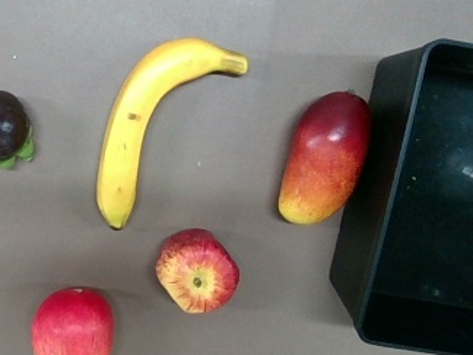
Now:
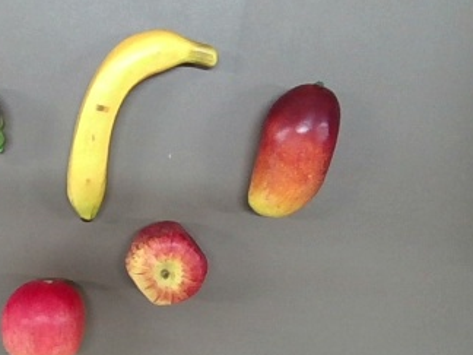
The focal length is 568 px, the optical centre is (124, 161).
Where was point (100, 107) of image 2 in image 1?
[131, 115]
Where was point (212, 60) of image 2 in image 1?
[243, 68]
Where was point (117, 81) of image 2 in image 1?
[148, 89]
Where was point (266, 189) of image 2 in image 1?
[298, 196]
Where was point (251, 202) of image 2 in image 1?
[282, 209]
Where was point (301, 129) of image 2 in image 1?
[333, 137]
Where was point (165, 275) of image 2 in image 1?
[198, 283]
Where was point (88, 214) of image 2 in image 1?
[118, 222]
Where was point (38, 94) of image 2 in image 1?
[67, 102]
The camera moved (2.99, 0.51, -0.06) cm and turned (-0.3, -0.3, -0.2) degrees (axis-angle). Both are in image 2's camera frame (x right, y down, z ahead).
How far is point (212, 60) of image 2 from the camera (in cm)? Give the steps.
Same point in image 1: (243, 68)
Lens distortion: small
Corrected for the turn = (243, 68) rotated by (0.3, 0.3, 0.2) degrees = (247, 65)
Disparity in x = 247 - 212 = 35 px
Pixels from centre = 247 - 124 = 123 px
Depth = (focal length × move right - pixels from centre × move ahead) / disparity = (568 × 2.99 - 123 × (-0.06)) / 35 = (1698.32 - (-7.38)) / 35 = 1705.7 / 35 = 48.7 cm
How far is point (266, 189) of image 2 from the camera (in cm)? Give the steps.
Same point in image 1: (298, 196)
Lens distortion: small
Corrected for the turn = (298, 196) rotated by (0.3, 0.3, 0.2) degrees = (301, 194)
Disparity in x = 301 - 266 = 35 px
Pixels from centre = 301 - 124 = 177 px
Depth = (focal length × move right - pixels from centre × move ahead) / disparity = (568 × 2.99 - 177 × (-0.06)) / 35 = (1698.32 - (-10.62)) / 35 = 1708.94 / 35 = 48.8 cm
